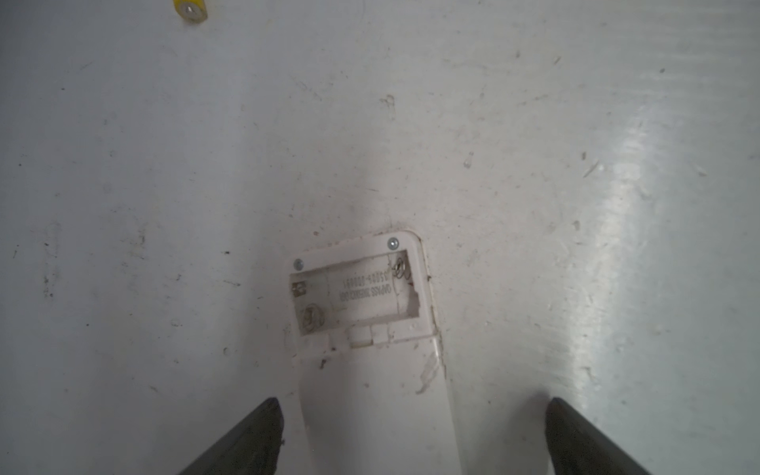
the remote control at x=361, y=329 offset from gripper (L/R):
left by 1.6 centimeters
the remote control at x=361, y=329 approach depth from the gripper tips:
1.5 centimeters
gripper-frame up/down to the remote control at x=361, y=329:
up by 2.2 centimeters
